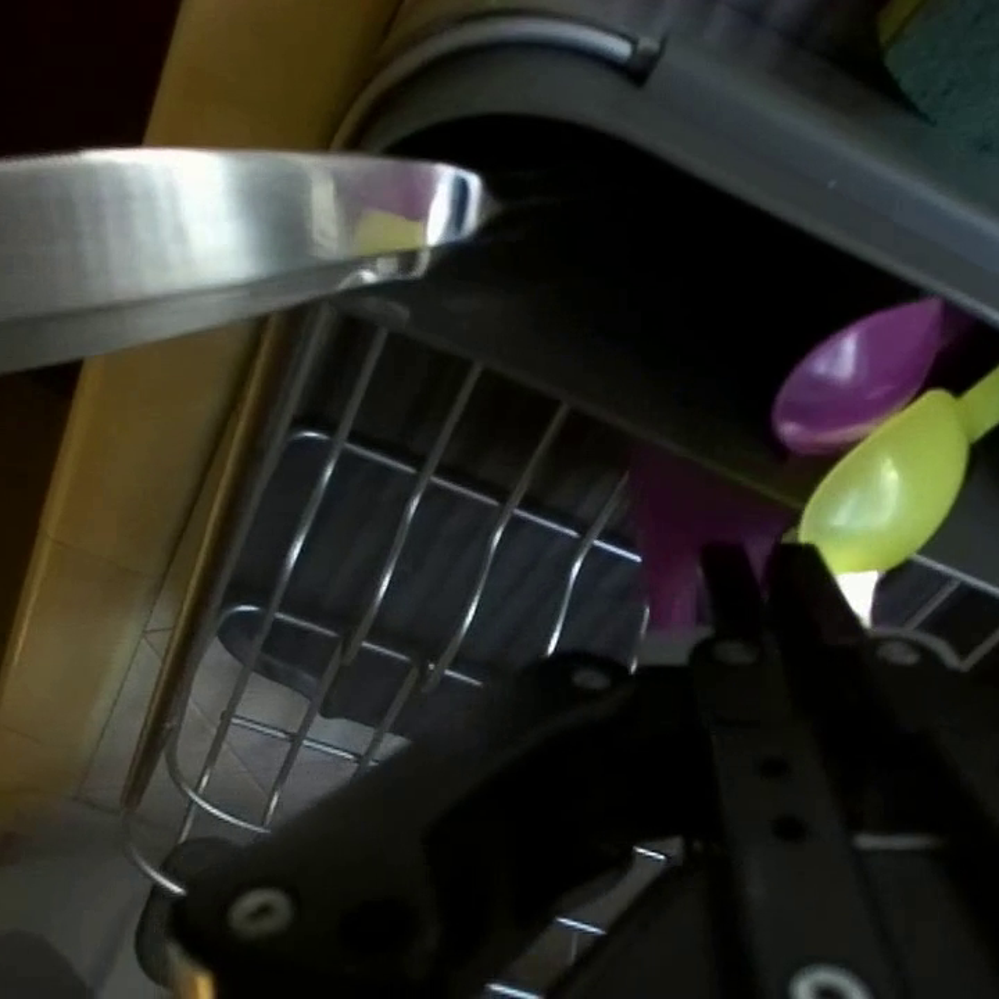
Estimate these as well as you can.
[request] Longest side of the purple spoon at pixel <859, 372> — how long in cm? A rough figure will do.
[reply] 4 cm
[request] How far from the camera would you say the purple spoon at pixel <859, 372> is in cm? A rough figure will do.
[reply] 18 cm
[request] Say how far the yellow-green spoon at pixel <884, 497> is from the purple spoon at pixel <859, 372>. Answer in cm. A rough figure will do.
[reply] 2 cm
